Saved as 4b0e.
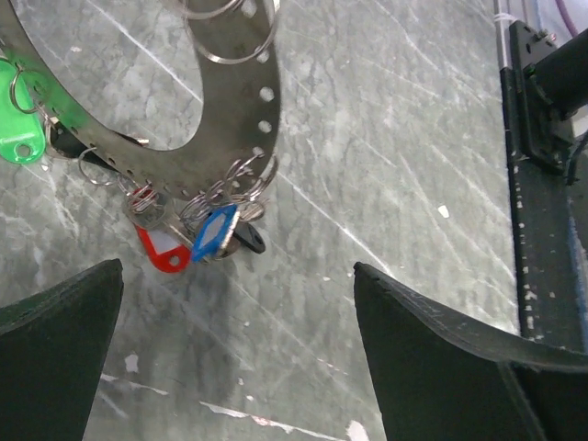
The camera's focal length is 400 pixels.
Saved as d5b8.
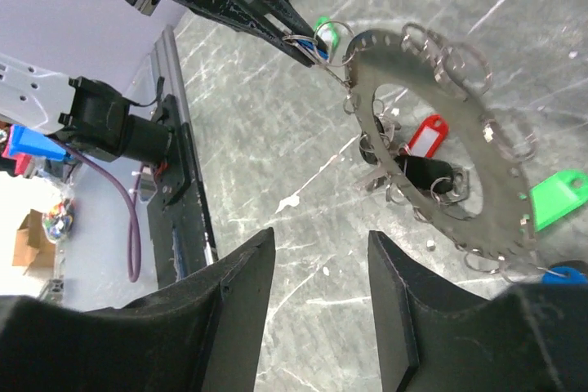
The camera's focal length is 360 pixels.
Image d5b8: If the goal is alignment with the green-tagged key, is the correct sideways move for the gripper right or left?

Right.

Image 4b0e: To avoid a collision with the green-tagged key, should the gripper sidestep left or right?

Right.

